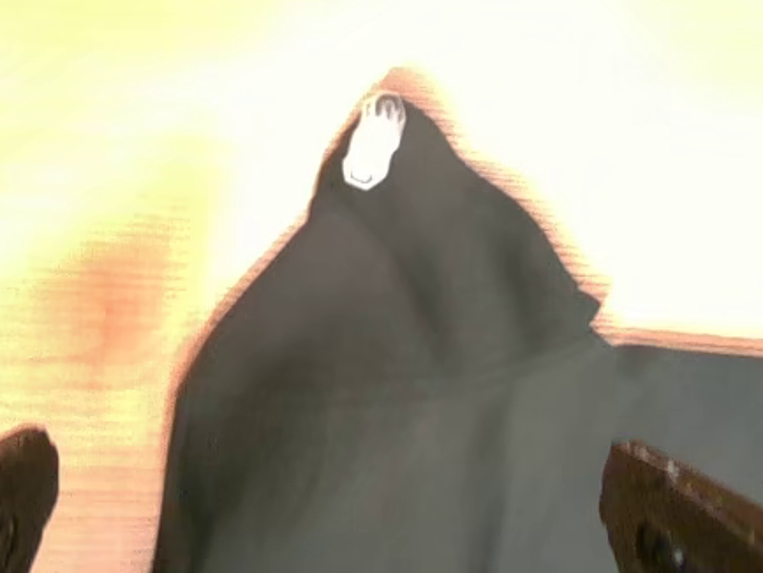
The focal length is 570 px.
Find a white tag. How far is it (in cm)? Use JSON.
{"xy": [376, 138], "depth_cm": 26.1}
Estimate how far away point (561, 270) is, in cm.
26.8
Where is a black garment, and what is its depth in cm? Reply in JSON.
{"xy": [411, 399], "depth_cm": 26.0}
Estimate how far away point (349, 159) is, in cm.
26.0
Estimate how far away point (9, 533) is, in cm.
8.3
